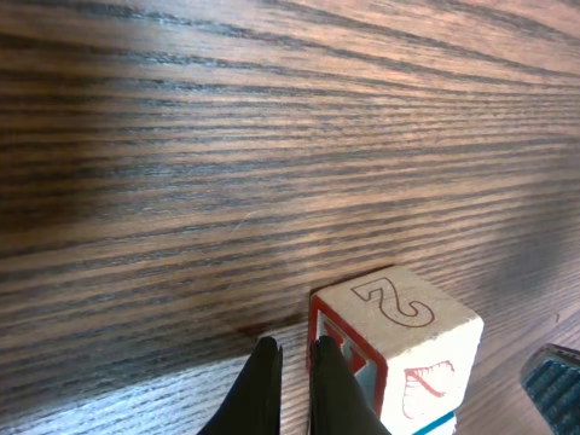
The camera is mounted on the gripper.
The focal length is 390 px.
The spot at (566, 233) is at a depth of 6.6 inches.
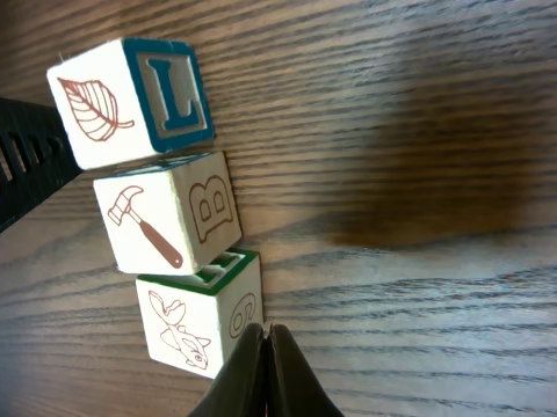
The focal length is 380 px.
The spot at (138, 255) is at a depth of 4.3 inches.
